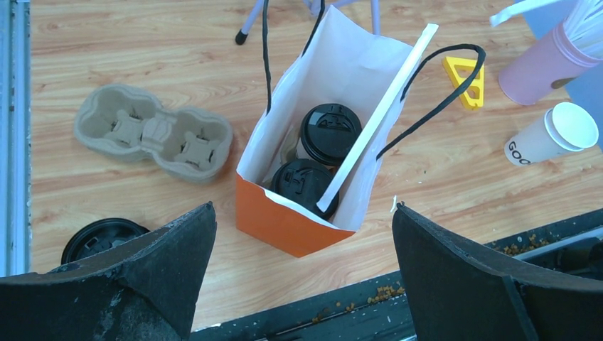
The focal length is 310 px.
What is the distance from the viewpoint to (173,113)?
453mm

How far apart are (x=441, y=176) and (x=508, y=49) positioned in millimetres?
425

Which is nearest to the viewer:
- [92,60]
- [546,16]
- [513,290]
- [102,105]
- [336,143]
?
[513,290]

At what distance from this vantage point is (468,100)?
0.649 m

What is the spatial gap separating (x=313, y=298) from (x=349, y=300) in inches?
2.44

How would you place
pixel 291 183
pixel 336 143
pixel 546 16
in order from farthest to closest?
pixel 546 16 > pixel 336 143 > pixel 291 183

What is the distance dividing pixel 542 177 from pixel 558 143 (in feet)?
0.452

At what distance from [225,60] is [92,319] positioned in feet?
1.932

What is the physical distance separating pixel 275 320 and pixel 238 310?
2.34 inches

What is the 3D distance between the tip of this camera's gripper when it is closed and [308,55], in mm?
224

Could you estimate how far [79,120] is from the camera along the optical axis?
0.416 m

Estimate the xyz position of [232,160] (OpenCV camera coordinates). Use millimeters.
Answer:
(-126, -22, 520)

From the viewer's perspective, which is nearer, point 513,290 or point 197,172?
point 513,290

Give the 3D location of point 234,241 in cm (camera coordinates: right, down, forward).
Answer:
(-11.3, 10.7, 47.8)

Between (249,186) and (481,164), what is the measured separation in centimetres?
54.4

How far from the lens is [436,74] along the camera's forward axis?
2.220ft

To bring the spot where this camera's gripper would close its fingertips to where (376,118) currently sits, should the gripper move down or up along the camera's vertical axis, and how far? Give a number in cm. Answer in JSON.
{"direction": "up", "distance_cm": 7.5}

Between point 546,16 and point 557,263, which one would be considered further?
point 546,16

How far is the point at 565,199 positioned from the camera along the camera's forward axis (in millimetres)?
628

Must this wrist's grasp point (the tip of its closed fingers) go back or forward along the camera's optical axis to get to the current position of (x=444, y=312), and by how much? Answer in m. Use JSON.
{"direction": "back", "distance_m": 0.056}

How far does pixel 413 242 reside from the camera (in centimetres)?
12.0

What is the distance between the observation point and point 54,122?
19.14 inches

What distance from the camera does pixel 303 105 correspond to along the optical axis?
413mm

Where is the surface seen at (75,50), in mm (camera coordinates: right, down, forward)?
(-407, -216, 534)

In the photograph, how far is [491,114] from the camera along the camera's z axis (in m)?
0.668

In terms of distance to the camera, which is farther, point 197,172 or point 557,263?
point 557,263

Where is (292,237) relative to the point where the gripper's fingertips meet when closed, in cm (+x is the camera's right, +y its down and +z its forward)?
(-1.5, 5.6, 20.4)
